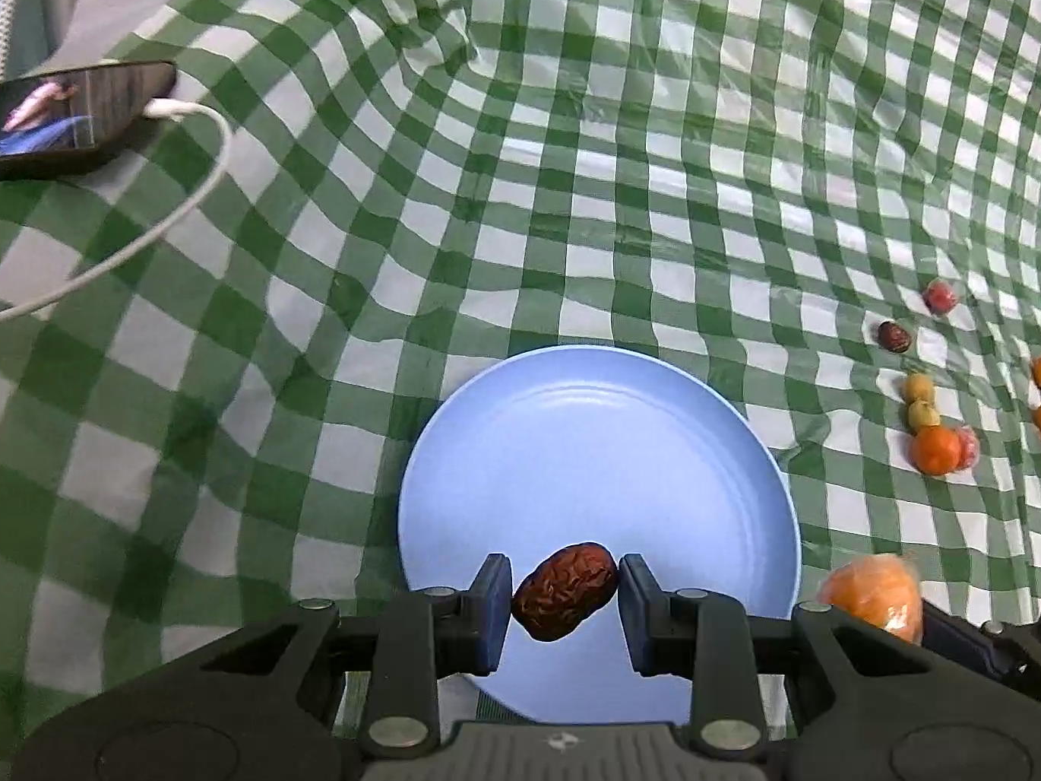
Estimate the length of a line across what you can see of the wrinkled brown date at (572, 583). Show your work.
Actual size ≈ 3.0 cm
Edge pixels: (521, 625), (610, 554)
Apparent size = √((610 − 521)² + (625 − 554)²) = 114 px
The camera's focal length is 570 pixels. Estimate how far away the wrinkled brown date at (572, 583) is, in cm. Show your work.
Depth = focal length × actual size / apparent size = 570 × 3.0 / 114 = 15.0 cm
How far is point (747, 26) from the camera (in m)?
0.420
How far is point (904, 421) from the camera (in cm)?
37.1
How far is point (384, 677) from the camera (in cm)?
7.1
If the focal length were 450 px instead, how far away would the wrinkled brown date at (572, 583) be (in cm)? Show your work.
Depth = focal length × actual size / apparent size = 450 × 3.0 / 114 = 11.8 cm
